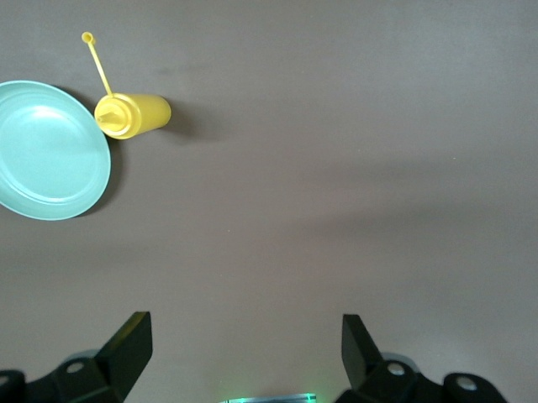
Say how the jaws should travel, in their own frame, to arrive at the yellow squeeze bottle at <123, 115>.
13.8 cm left, 12.9 cm up, 18.4 cm forward
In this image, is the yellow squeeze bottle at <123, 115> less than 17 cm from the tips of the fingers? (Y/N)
N
